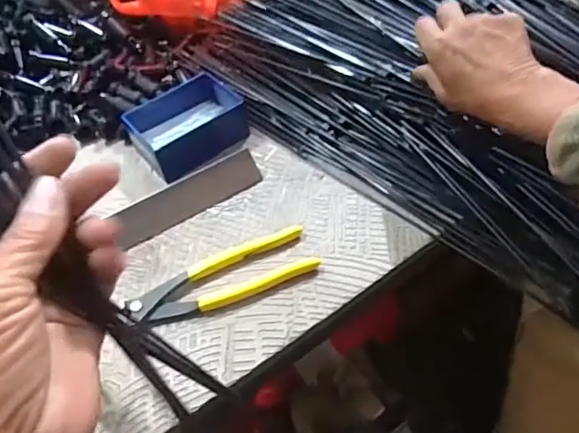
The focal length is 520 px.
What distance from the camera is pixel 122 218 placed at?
1.543 ft

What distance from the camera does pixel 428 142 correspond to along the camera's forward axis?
0.48 m

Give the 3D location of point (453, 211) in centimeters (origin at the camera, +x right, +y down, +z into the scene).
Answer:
(14.8, -0.5, 46.2)

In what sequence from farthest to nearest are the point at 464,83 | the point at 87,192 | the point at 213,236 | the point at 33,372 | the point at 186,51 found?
the point at 186,51 > the point at 213,236 > the point at 464,83 > the point at 87,192 > the point at 33,372

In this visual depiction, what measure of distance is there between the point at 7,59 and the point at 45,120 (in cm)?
12.4

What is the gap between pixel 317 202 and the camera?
49.6 cm

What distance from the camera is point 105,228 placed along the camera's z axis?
0.21 meters

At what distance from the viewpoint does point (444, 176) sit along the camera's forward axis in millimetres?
470

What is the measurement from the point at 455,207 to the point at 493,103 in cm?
10.8

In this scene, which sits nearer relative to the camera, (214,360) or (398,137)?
(214,360)

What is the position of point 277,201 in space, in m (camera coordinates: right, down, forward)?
(-0.011, -0.015, 0.503)

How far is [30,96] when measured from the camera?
24.30 inches

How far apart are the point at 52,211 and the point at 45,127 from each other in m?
0.43

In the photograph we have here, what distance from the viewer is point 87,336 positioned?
223 mm

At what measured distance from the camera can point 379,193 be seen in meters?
0.49

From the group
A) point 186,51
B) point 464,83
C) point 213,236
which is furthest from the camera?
point 186,51

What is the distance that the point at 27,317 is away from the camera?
0.18 meters

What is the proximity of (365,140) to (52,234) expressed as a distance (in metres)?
0.37

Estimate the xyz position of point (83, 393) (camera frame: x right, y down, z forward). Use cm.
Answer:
(-7.8, 6.7, 19.8)

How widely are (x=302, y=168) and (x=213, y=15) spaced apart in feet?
0.74

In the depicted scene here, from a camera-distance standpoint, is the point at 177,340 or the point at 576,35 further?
the point at 576,35

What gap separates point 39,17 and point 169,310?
48.1 centimetres
